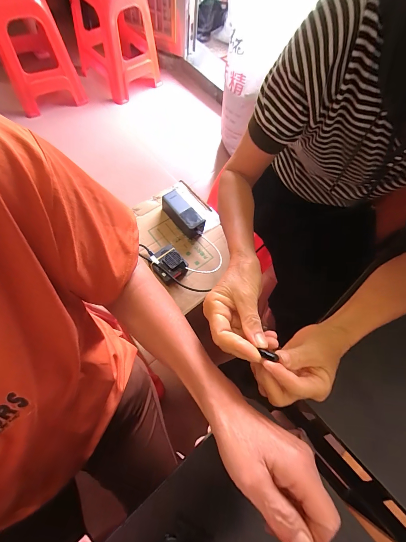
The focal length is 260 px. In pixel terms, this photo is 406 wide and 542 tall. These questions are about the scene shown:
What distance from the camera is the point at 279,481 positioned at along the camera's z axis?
8.11 inches

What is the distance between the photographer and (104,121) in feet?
5.30

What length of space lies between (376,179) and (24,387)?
1.858 feet

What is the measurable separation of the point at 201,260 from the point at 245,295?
0.41 meters

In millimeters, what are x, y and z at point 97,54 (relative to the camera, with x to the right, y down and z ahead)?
(-589, -1199, 1458)

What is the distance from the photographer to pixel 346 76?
31.6cm

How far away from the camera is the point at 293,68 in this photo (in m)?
0.32

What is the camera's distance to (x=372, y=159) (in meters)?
0.41

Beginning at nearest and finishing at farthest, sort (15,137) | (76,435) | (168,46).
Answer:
(15,137) → (76,435) → (168,46)

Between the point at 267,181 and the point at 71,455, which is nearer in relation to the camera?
the point at 71,455

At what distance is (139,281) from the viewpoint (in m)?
0.33

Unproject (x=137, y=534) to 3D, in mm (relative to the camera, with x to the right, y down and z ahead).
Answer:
(-67, 268, 268)

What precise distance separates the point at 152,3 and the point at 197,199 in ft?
4.78

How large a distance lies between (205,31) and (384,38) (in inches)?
81.42

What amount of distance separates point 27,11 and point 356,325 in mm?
1667

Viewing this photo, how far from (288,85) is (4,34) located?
59.98 inches

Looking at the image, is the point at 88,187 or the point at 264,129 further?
the point at 264,129

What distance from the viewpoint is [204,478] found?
0.31 metres

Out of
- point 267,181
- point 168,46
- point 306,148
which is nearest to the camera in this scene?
point 306,148

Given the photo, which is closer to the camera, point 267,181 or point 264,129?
point 264,129

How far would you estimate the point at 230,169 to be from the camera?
1.511 ft

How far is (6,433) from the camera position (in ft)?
0.84

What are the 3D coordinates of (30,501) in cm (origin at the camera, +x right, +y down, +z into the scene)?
(-22.9, 30.6, 34.8)
